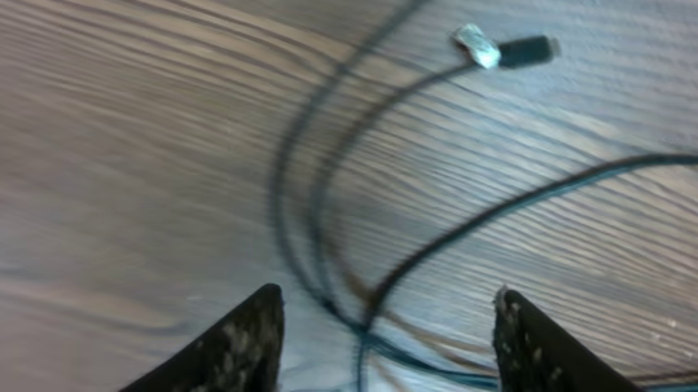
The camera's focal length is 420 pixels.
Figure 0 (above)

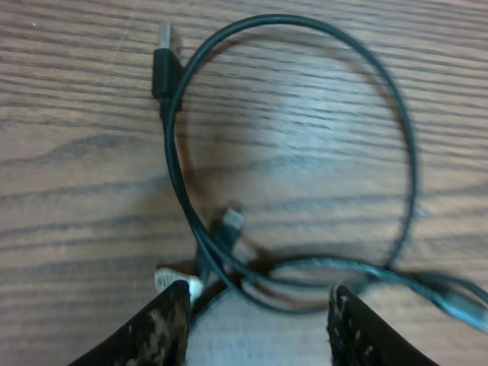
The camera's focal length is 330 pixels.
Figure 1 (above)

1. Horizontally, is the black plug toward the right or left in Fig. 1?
left
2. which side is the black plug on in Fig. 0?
right
